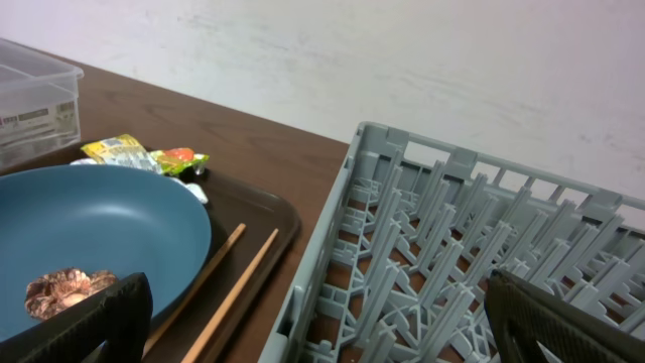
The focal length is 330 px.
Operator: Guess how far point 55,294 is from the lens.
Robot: 0.227 metres
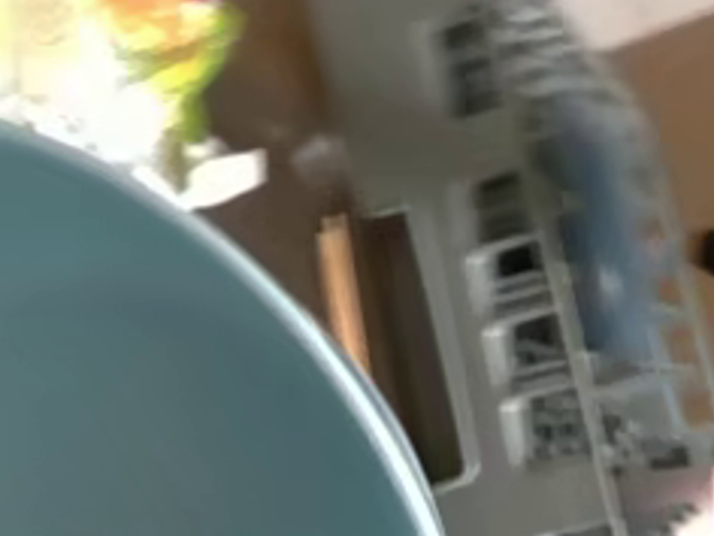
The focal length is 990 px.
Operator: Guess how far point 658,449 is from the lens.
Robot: 0.902 metres
